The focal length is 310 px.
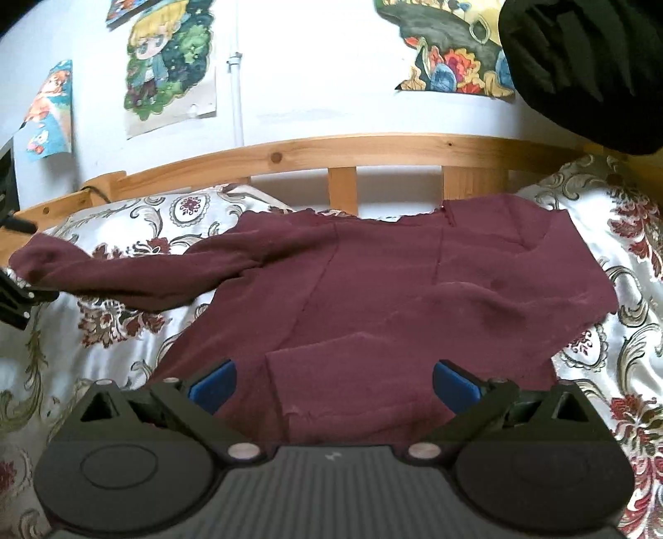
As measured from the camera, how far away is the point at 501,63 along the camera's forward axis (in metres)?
0.401

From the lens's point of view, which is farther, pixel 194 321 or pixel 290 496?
pixel 194 321

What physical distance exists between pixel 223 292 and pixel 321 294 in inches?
4.78

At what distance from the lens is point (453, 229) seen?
1.186 ft

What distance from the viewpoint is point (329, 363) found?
0.236 m

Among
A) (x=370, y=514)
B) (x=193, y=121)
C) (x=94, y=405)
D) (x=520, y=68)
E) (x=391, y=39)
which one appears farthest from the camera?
(x=193, y=121)

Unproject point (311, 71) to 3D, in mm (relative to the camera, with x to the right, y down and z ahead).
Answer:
(-44, -404, 463)

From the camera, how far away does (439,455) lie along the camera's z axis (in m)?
0.054

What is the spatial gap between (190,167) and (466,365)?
0.547m

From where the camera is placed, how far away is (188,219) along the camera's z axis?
0.431 metres

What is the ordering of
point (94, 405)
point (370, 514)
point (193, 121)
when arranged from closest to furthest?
point (370, 514), point (94, 405), point (193, 121)

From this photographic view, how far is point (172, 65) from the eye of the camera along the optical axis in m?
0.460

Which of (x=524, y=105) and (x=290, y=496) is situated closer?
(x=290, y=496)

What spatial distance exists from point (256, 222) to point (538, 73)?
16.21 inches

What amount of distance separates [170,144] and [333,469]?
27.55 inches

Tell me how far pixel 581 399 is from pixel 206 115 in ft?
2.232

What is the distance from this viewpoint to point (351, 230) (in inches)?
15.29

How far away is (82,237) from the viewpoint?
0.328 metres

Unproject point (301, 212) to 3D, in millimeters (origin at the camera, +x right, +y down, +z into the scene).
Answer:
(-53, -119, 461)

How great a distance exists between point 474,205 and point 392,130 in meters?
0.219

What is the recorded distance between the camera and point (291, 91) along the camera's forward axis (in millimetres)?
483

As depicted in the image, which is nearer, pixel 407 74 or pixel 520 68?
pixel 520 68

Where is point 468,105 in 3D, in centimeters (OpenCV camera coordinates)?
(24.5, -34.0, 45.3)
